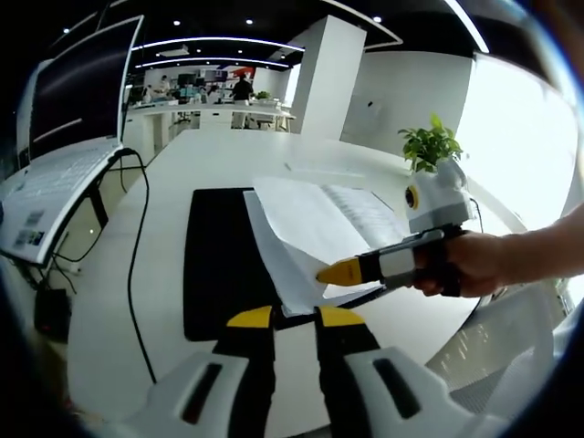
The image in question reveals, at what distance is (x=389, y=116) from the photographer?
100.24 inches

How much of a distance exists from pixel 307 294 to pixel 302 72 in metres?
3.35

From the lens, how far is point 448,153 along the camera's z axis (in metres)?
0.67

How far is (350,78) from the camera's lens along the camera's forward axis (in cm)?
237.7

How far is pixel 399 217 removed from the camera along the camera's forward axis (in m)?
0.45

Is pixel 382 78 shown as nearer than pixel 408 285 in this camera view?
No

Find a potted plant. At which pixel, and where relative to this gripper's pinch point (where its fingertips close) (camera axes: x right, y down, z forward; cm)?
(429, 145), offset (65.4, -41.8, 60.3)

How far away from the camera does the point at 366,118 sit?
2.97 meters

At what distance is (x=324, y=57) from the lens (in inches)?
81.16

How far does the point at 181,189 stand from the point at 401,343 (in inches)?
19.43

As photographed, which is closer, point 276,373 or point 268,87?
point 276,373

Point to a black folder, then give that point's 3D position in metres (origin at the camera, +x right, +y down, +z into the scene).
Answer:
(214, 265), at (-0.108, 0.063, 0.242)

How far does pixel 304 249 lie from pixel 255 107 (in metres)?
2.98

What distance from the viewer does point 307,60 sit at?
7.489ft

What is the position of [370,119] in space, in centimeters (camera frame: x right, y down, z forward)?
(135.5, -177.2, 288.6)

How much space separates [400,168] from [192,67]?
6.00m

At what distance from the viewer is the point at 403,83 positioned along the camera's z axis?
2155 millimetres

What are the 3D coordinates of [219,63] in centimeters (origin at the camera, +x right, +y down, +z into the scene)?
(-246.5, -512.7, 441.8)

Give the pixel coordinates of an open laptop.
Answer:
(65,172)

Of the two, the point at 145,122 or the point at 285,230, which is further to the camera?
the point at 145,122
